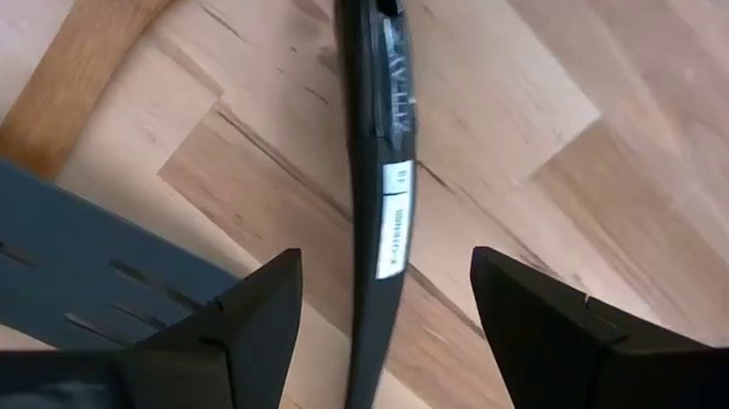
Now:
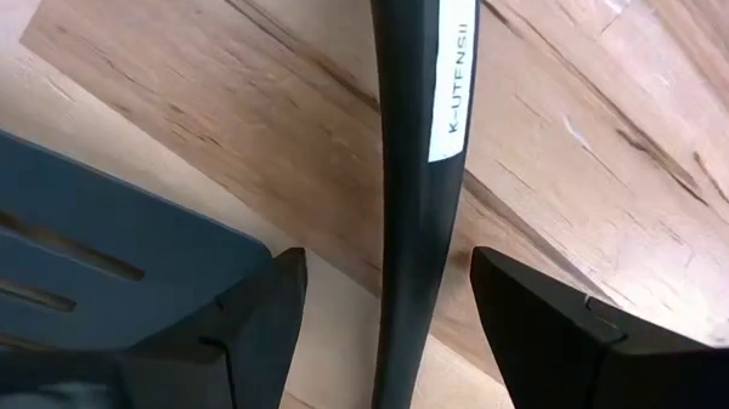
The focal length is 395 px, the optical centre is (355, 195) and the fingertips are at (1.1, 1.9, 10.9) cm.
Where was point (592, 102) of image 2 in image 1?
[503, 235]
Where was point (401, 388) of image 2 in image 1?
[364, 403]
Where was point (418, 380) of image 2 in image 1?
[377, 398]
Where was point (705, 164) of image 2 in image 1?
[582, 280]
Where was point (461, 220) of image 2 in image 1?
[410, 300]
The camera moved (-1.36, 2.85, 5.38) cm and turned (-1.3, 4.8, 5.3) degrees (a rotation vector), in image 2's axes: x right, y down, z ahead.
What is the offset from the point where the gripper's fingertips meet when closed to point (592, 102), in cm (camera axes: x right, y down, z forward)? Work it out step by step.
Same point in image 1: (503, 235)
Lens distortion: small
Corrected for the turn = (503, 235) rotated by (1.3, -4.8, -5.3) degrees = (469, 213)
Shift in x = 469 - 592 = -123 px
Pixels from centre = 469 - 355 = 114 px
Depth = (focal length * move right - pixels from centre * move ahead) / shift = (395 * (-1.36) - 114 * 5.38) / (-123) = (-537.2 - 613.32) / (-123) = -1150.52 / (-123) = 9.4 cm
Right of the camera = (x - centre x) * depth / focal length = (592 - 355) * 9.4 / 395 = 5.6 cm
Down from the camera = (y - centre y) * depth / focal length = (102 - 195) * 9.4 / 395 = -2.2 cm
From the fingertips = (right, down, depth) - fingertips = (5.6, -2.2, 9.4) - (1.1, 1.9, 10.9) = (4.5, -4.1, -1.5) cm
Is that point where the fingertips would close? no
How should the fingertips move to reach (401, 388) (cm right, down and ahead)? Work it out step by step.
Same point in image 1: (364, 403)
Lens distortion: small
Corrected for the turn = (364, 403) rotated by (1.3, -4.8, -5.3) degrees = (350, 391)
Shift in x = 350 - 401 = -51 px
Pixels from centre = 350 - 355 = -5 px
Depth = (focal length * move right - pixels from centre * move ahead) / shift = (395 * (-1.36) - (-5) * 5.38) / (-51) = (-537.2 - (-26.9)) / (-51) = -510.3 / (-51) = 10.0 cm
Right of the camera = (x - centre x) * depth / focal length = (401 - 355) * 10.0 / 395 = 1.2 cm
Down from the camera = (y - centre y) * depth / focal length = (388 - 195) * 10.0 / 395 = 4.9 cm
From the fingertips = (right, down, depth) - fingertips = (1.2, 4.9, 10.0) - (1.1, 1.9, 10.9) = (0.1, 3.0, -0.9) cm
Is that point where the fingertips would close? no
